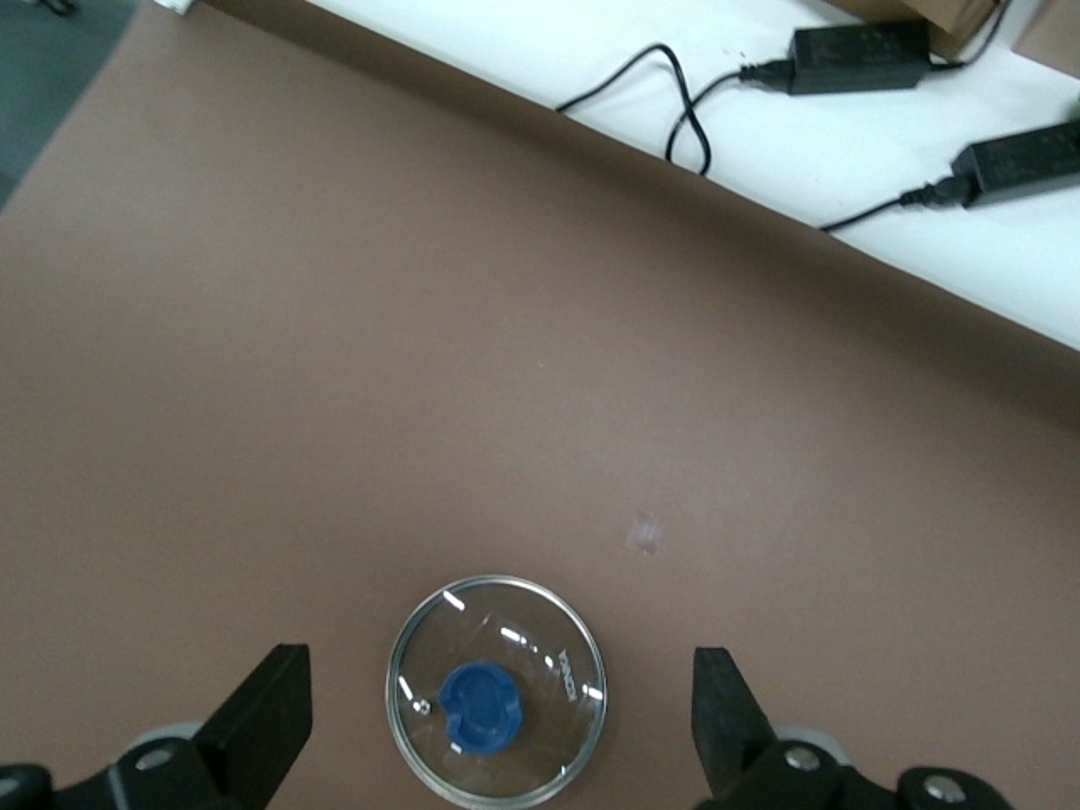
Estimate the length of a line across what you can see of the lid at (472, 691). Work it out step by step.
True size: about 17.3 cm
Endpoints: (387, 691), (606, 691)
Size in pixels = 606 - 387 = 219 px
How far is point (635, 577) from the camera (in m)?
0.51
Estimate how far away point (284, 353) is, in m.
0.58
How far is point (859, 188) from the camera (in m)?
0.55
